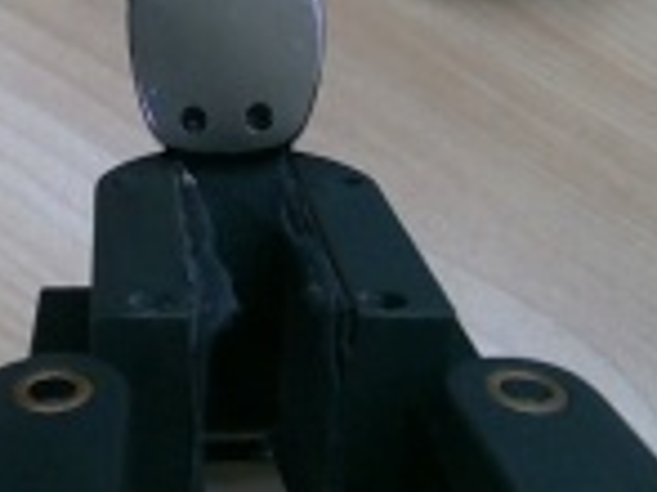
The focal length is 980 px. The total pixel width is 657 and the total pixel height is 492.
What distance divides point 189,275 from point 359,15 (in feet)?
0.684

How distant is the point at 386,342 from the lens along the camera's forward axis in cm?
7.9

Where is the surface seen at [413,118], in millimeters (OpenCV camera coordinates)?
(22, -35, 269)

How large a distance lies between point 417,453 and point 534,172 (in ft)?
0.644

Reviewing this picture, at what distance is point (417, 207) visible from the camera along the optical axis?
0.855ft

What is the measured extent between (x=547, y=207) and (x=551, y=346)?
3.7cm

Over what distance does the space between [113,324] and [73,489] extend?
18mm

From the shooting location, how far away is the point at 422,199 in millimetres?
261

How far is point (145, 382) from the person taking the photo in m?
0.077

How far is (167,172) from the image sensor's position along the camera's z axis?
10.3cm

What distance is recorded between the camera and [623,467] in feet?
0.226

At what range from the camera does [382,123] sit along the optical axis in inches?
10.54

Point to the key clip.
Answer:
(221,6)

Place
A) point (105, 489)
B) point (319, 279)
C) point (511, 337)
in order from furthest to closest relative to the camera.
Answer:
point (511, 337) → point (319, 279) → point (105, 489)

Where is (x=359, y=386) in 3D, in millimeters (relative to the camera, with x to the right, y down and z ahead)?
(2, 11, 80)

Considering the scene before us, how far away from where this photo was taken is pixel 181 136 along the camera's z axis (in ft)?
0.345

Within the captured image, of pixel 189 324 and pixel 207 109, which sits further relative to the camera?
pixel 207 109
